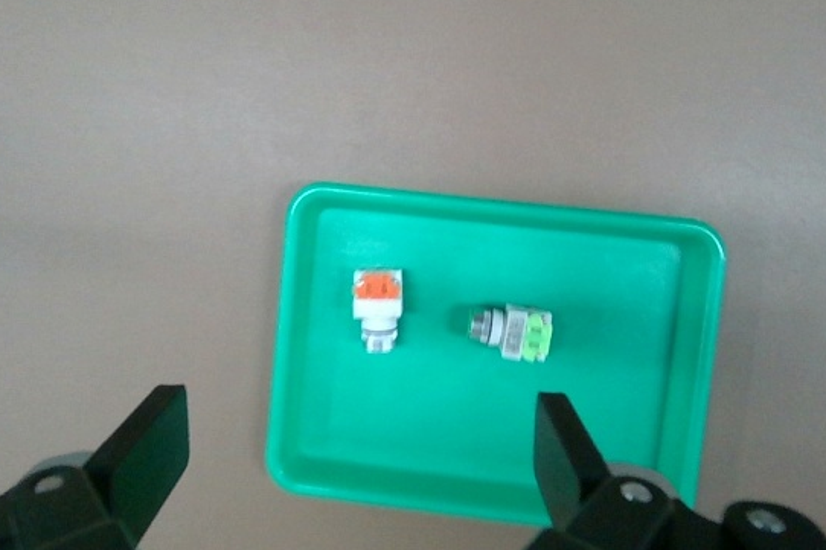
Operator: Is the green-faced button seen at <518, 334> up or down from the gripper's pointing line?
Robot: down
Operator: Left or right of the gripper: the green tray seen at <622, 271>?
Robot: right
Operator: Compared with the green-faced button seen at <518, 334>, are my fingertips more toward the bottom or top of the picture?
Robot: bottom
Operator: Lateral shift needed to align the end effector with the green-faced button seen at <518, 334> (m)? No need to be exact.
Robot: right: 0.10 metres
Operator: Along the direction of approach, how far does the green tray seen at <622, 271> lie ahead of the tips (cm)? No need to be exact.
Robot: approx. 31 centimetres
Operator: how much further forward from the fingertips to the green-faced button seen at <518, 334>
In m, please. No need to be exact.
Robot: approx. 0.28 metres
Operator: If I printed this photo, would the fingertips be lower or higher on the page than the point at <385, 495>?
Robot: higher
